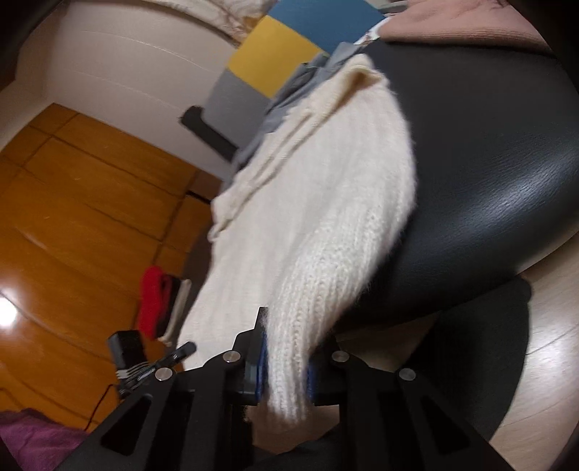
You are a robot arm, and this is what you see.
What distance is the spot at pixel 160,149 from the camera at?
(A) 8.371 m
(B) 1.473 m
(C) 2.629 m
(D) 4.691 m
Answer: B
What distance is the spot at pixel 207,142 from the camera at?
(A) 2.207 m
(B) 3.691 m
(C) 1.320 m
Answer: C
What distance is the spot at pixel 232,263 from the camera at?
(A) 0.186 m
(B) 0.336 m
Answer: B
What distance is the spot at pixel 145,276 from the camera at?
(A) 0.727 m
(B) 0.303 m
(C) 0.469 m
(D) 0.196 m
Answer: A
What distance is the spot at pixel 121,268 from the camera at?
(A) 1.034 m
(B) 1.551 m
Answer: A
